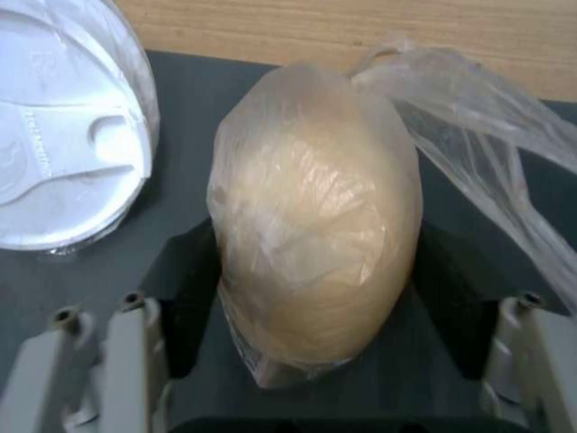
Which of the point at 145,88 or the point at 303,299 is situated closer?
the point at 303,299

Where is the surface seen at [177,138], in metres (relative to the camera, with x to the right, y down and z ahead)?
(-0.066, -0.034, 0.171)

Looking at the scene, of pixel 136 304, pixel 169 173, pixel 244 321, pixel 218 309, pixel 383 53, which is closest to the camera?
pixel 136 304

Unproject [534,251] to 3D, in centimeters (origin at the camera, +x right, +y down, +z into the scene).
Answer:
(11.0, 1.2, 13.0)

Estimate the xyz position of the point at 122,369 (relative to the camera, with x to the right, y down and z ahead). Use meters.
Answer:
(-0.036, 0.025, 0.062)

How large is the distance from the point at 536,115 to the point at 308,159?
140 mm

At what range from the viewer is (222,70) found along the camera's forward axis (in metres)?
0.195

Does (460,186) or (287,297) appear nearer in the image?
(287,297)

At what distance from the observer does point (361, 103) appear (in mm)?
103

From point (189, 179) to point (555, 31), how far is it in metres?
0.250

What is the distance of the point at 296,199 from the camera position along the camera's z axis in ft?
0.300

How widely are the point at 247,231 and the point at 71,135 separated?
7.3 centimetres

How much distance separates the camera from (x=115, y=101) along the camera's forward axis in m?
0.110

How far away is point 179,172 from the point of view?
0.160 metres

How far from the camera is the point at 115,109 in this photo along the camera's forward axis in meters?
0.110

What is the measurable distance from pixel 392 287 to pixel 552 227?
9.8 cm

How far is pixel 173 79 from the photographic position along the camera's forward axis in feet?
0.629

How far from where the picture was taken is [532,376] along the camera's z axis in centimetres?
6.9

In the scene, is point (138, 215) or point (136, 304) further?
point (138, 215)

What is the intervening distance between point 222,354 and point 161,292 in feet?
0.162

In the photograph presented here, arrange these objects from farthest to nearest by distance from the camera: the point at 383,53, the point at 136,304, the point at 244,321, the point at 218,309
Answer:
the point at 383,53 → the point at 218,309 → the point at 244,321 → the point at 136,304

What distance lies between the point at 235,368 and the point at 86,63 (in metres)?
0.102

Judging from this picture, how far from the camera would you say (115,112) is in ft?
0.363
